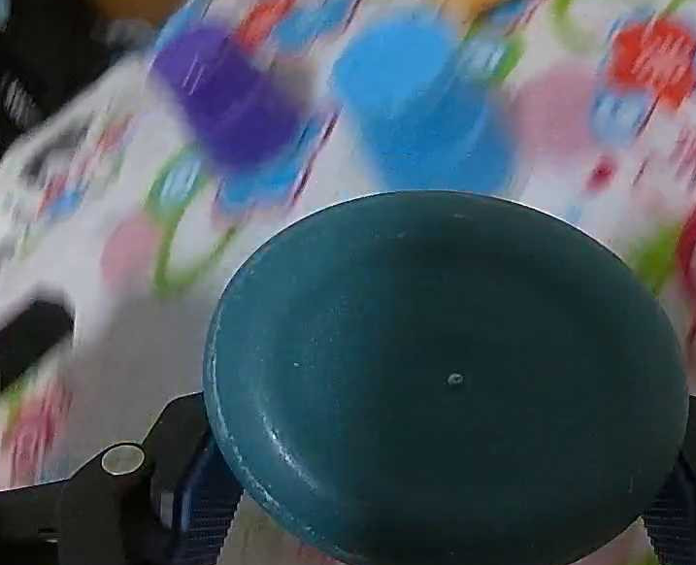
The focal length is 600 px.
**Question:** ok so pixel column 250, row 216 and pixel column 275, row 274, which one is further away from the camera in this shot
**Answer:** Comparing how far pixel column 250, row 216 and pixel column 275, row 274 are from the camera, the farther is pixel column 250, row 216.

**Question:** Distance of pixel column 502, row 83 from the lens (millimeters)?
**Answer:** Along the camera's viewing axis, pixel column 502, row 83 is 295 millimeters out.

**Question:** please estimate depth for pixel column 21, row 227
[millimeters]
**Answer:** Pixel column 21, row 227 has a depth from the camera of 572 millimeters.

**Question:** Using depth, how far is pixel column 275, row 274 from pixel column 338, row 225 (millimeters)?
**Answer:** A straight line from pixel column 275, row 274 to pixel column 338, row 225 would be 13 millimeters long.

